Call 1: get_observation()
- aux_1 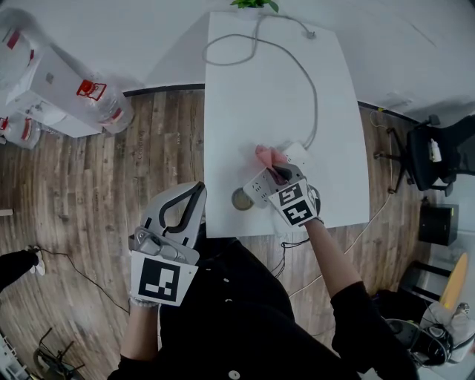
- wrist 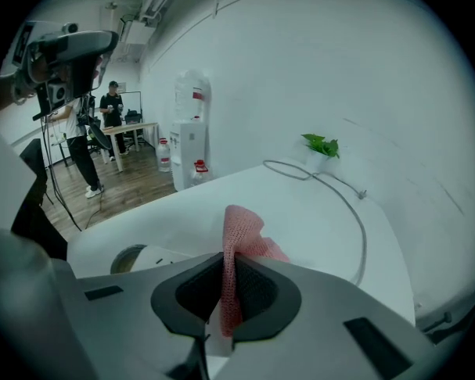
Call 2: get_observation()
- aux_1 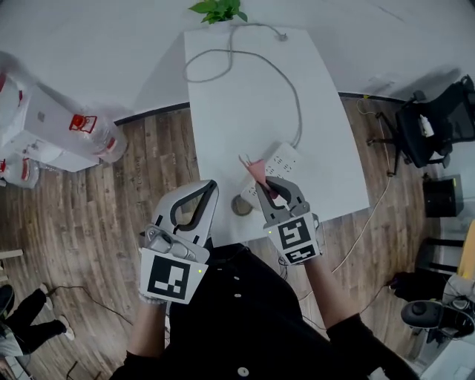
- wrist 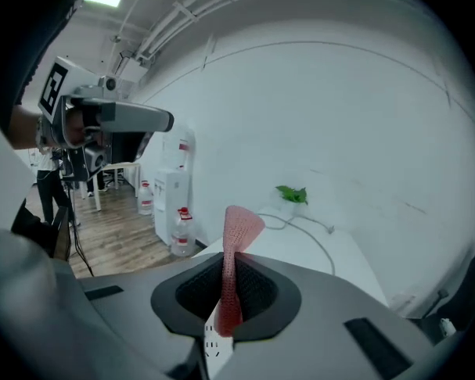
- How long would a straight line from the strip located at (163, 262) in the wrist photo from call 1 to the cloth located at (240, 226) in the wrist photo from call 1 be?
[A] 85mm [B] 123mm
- A
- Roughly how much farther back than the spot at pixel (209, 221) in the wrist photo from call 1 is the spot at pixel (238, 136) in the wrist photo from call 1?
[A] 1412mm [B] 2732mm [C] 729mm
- C
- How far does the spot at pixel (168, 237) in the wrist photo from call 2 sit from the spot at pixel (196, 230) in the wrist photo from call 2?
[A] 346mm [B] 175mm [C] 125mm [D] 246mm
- A
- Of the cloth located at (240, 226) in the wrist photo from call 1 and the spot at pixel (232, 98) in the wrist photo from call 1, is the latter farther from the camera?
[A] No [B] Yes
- B
